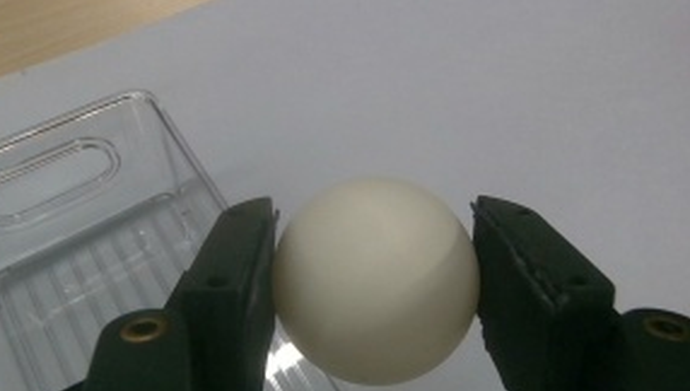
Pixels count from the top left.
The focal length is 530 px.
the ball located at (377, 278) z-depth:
8.0 cm.
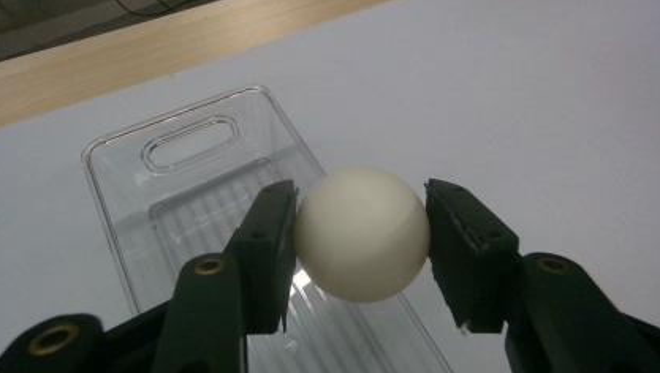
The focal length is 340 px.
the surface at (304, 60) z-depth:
30.3 cm.
